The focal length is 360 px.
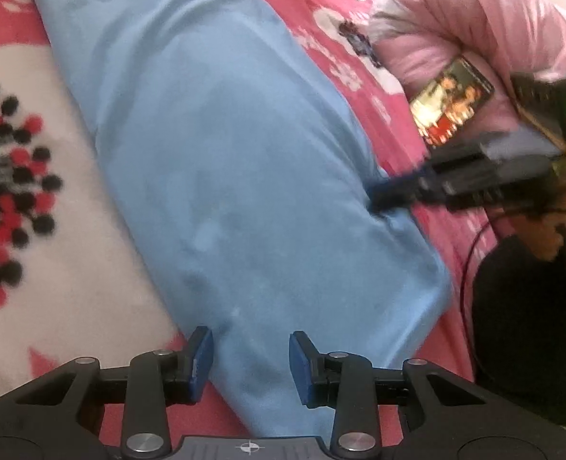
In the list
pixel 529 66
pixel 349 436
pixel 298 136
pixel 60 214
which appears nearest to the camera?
pixel 349 436

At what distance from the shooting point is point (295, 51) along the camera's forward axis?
30.1cm

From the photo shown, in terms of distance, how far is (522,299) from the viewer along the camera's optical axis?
29.7cm

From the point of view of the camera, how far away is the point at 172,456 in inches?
2.08

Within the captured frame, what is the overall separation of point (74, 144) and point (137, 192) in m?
0.045

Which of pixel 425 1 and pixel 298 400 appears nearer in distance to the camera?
pixel 298 400

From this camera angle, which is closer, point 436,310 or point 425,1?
point 436,310

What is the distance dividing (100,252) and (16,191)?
0.052 m

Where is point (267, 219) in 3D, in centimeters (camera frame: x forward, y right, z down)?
(19.9, -0.9, -0.6)

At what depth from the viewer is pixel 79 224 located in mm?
144

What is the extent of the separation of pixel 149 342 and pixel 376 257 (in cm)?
16.2

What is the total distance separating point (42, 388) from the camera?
6.6cm

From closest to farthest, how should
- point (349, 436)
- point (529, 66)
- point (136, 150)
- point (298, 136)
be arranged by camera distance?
point (349, 436) < point (136, 150) < point (298, 136) < point (529, 66)

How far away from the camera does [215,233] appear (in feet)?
0.577

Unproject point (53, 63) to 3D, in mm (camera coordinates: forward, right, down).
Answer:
(159, -130, -101)

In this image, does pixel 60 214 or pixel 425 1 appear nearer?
pixel 60 214

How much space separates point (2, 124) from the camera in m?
0.132

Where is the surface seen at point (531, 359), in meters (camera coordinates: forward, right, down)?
(0.262, 0.241, 0.117)

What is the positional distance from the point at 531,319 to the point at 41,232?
0.391 meters

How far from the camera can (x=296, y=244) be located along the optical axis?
0.673 feet

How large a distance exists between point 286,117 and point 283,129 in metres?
0.014

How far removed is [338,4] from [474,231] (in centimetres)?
46.6

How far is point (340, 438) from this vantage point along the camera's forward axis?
60 millimetres
